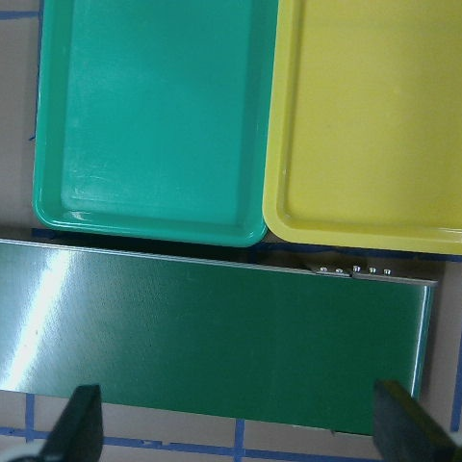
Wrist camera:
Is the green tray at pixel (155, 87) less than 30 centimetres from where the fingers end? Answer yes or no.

No

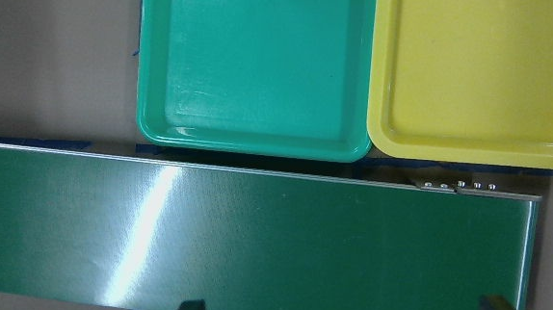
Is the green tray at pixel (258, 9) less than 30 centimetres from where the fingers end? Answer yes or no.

No

